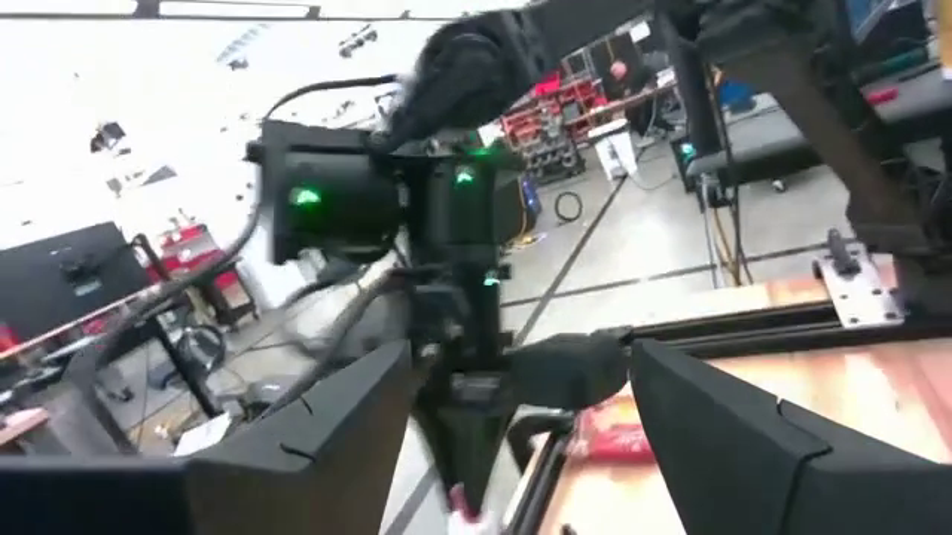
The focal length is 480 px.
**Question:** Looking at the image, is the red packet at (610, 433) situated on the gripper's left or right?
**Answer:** right

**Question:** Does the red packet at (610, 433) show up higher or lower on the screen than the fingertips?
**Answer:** lower

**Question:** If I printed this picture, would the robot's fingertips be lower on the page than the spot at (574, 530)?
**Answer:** no

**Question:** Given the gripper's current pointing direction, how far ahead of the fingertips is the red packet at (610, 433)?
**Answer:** 320 mm

